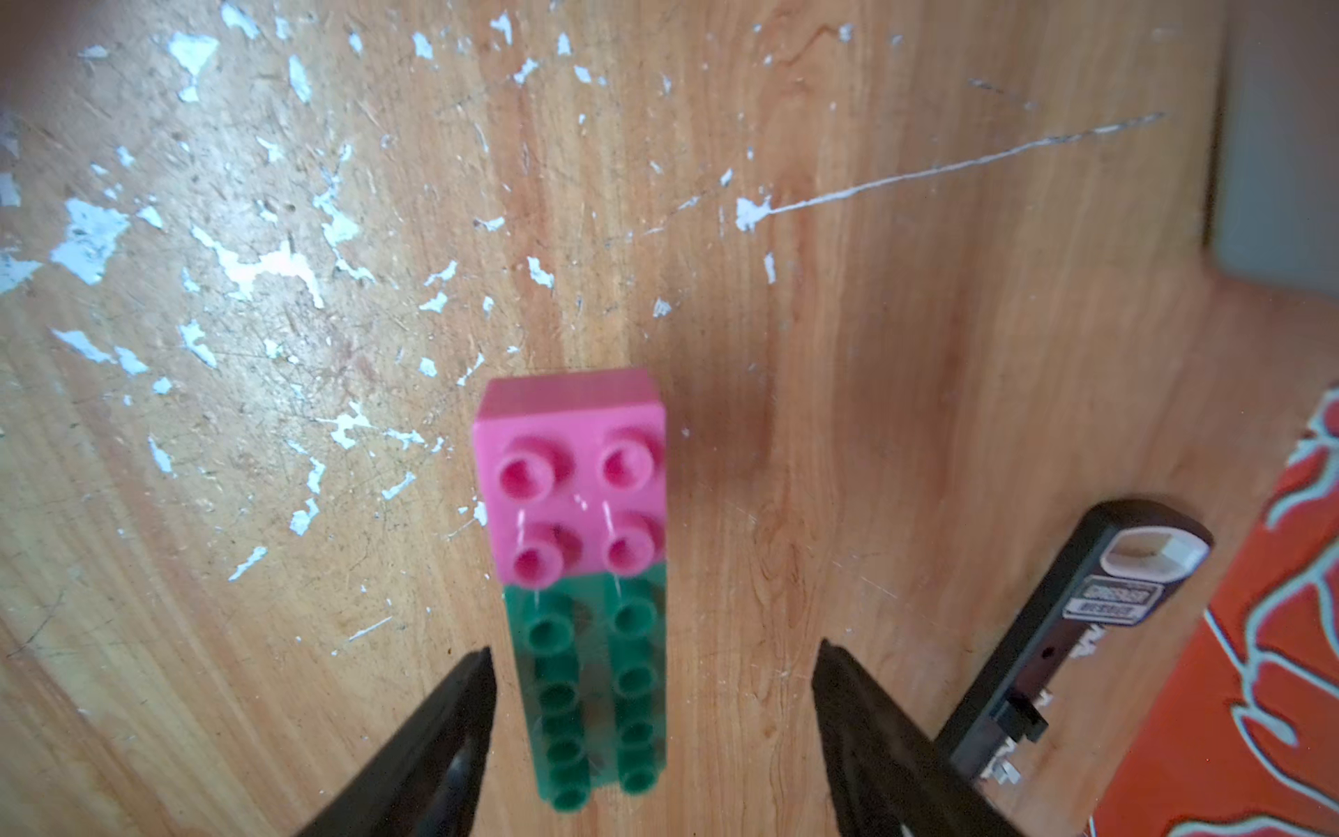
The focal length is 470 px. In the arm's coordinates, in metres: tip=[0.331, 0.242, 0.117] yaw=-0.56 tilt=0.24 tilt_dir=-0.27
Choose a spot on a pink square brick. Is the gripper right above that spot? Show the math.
Pink square brick: pixel (573, 479)
Spot straight below the gripper: (655, 663)
Error right in the picture ≈ -0.014 m
Error up in the picture ≈ 0.042 m
Picture right, in the arm's axes = (cos(yaw), sin(yaw)) = (cos(-0.56), sin(-0.56)) = (0.847, -0.531)
Picture up, in the arm's axes = (-sin(yaw), cos(yaw)) = (0.531, 0.847)
Move = error right · picture right + error up · picture up = -0.014 · (0.847, -0.531) + 0.042 · (0.531, 0.847) = (0.010, 0.043) m
Goal = tip + move = (0.331, 0.242) + (0.010, 0.043) = (0.341, 0.285) m
Distance to move = √(0.010² + 0.043²) = 0.044 m
Lined up (within 0.02 m)? 0.044 ≥ 0.02, so no
